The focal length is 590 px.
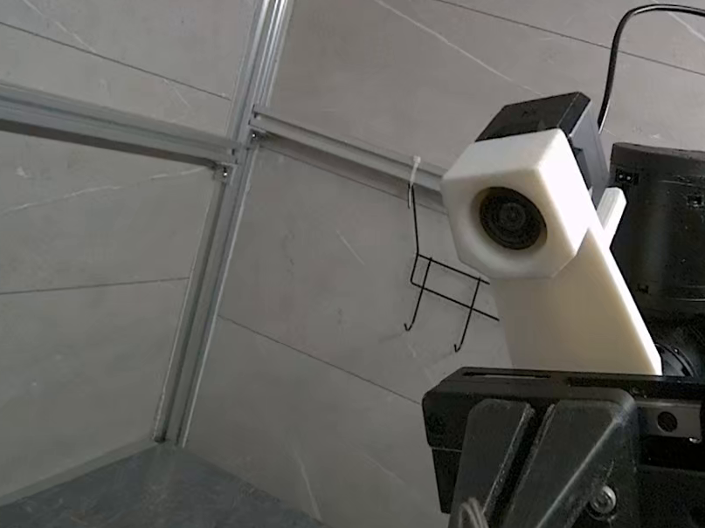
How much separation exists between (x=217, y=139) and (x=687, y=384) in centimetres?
80.7

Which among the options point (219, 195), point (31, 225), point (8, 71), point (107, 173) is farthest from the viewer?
point (219, 195)

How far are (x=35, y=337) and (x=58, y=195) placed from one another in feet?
0.513

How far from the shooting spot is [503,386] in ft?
0.592

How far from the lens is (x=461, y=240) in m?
0.165

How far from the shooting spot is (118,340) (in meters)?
0.880

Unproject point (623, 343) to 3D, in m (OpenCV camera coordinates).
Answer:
(0.083, 0.023, 0.166)

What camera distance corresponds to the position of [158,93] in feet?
2.629

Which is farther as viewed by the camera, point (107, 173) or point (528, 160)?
point (107, 173)

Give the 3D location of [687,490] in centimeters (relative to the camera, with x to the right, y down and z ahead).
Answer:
(9.4, 6.0, 14.7)

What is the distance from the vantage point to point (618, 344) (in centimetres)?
16.7

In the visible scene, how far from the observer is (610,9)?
2.235 feet

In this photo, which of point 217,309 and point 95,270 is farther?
point 217,309

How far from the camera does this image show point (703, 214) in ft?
0.666

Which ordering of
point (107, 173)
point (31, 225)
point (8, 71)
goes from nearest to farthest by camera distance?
point (8, 71) → point (31, 225) → point (107, 173)

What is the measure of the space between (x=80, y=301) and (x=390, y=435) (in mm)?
419

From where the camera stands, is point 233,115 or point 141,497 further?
point 233,115

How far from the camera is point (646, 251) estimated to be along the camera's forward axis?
212 mm

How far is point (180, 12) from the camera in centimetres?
79.0

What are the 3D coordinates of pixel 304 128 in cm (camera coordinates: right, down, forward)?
(-5.6, -17.8, 88.0)

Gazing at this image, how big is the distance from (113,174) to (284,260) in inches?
9.48

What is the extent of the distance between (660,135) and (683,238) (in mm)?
535

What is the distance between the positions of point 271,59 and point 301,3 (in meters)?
0.086
